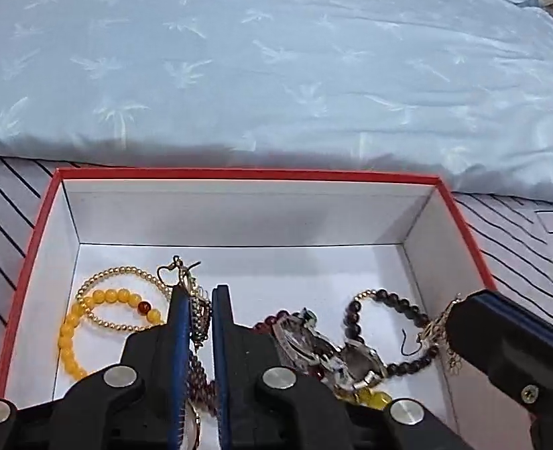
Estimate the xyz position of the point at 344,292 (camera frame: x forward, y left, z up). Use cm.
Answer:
(25.4, -4.3, -4.2)

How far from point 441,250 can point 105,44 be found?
0.33 m

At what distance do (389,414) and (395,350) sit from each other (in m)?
0.17

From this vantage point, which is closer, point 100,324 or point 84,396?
point 84,396

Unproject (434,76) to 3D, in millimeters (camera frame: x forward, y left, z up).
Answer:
(405, -176, 153)

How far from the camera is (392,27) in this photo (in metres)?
0.48

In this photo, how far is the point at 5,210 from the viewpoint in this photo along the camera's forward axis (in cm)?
23.9

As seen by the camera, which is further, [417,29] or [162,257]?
[417,29]

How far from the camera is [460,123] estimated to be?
34.7cm

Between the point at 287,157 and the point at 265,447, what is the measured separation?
0.23 metres

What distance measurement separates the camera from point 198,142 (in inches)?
10.61

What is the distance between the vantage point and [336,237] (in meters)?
0.27

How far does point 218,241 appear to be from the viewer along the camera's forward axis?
253 mm

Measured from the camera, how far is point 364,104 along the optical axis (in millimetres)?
338

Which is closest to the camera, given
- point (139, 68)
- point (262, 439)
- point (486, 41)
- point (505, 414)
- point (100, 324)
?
point (262, 439)

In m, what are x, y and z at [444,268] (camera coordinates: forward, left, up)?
(0.239, -0.104, -0.028)

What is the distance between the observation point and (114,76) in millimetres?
303

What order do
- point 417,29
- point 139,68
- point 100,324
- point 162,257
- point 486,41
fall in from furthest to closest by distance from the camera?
point 486,41 → point 417,29 → point 139,68 → point 162,257 → point 100,324

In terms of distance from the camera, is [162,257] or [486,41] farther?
[486,41]

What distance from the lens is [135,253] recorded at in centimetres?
24.2

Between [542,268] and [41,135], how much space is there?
0.41 metres

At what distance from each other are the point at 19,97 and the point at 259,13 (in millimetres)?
286

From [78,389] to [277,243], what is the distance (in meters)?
0.20
